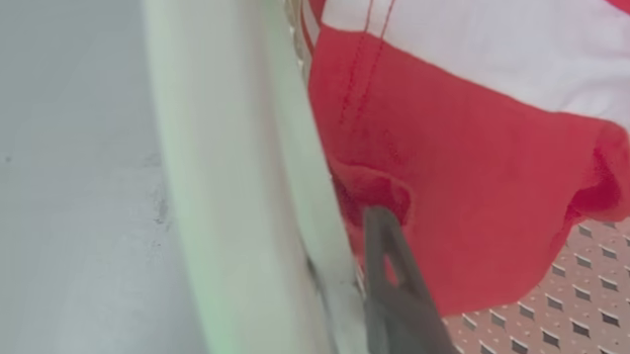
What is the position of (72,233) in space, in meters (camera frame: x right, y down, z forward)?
(-0.193, 0.045, 0.411)

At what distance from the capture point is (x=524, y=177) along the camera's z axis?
0.160m

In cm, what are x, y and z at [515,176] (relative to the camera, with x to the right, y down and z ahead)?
(6.6, 0.0, 16.0)

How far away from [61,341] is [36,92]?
0.664 ft

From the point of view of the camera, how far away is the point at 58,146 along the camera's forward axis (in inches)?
15.68

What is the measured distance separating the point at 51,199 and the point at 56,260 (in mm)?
50

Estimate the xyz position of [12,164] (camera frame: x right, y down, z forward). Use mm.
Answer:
(-232, -10, 399)

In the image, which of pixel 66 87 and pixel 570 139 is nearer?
pixel 570 139

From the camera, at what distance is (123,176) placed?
40.6cm

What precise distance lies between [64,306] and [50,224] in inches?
2.76

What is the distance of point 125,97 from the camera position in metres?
0.397

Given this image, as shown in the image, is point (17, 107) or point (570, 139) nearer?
point (570, 139)

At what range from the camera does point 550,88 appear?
6.04 inches

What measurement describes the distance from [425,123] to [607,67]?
0.061 metres

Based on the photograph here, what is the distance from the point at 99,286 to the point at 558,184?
37.2cm

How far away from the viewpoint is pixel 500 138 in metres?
0.157

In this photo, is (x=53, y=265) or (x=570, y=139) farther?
(x=53, y=265)

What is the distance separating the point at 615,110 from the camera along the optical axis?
0.159 meters

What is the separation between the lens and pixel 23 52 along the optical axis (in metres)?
0.385

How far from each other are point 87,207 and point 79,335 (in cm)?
10.8

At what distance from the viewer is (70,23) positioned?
1.261ft
